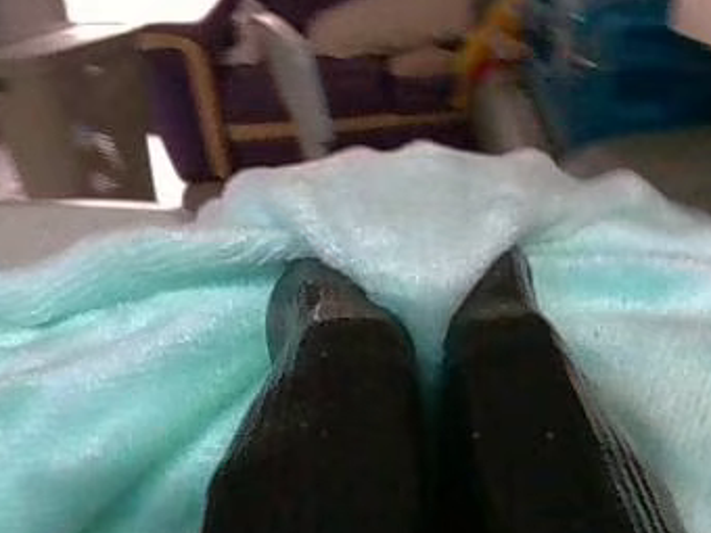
1. how far between point x=15, y=373 and point x=189, y=320
[1] 0.8 cm
[2] 1.4 cm
[3] 2.6 cm
[4] 0.4 cm
3
2. Estimate the distance between the camera and point x=494, y=479.
[1] 4.0 cm
[2] 6.3 cm
2
3. What depth does the camera see point x=622, y=400 at?
[1] 9.8 cm
[2] 6.3 cm
1
4. Quick one: depth of point x=603, y=419?
[1] 6.9 cm
[2] 10.8 cm
[3] 16.7 cm
1
5. From this vantage point, how far off is point x=189, y=320?
[1] 5.3 cm
[2] 11.1 cm
2
6. Using depth, how far is point x=387, y=187 from point x=622, y=400?
[1] 2.3 cm
[2] 3.8 cm
2
7. What's the straight distance from point x=603, y=419 over to point x=494, y=479?
[1] 7.8 cm
[2] 1.2 cm
[3] 4.2 cm
[4] 2.3 cm
2
